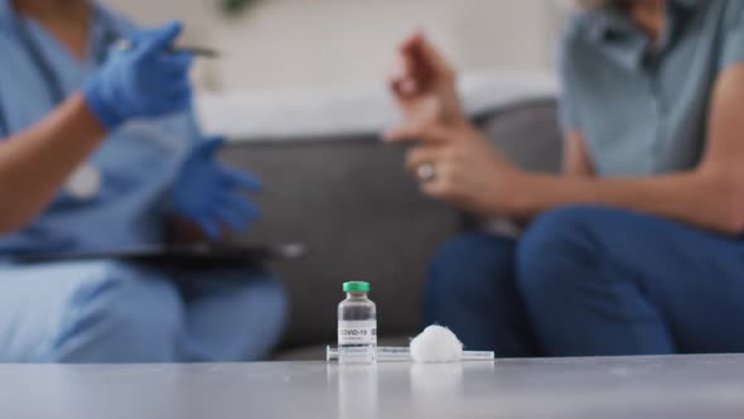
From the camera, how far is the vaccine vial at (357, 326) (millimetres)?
835 millimetres.
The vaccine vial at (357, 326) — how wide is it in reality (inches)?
1.0 inches.
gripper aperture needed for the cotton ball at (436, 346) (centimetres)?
3.4 centimetres.
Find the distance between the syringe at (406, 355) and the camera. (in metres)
0.860 metres.
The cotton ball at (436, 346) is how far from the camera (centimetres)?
83.3 centimetres.
